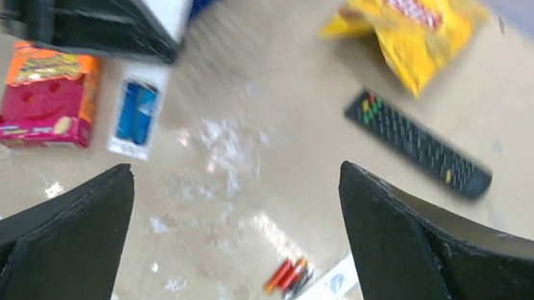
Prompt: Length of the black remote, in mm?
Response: 184 millimetres

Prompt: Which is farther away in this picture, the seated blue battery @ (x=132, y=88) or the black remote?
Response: the black remote

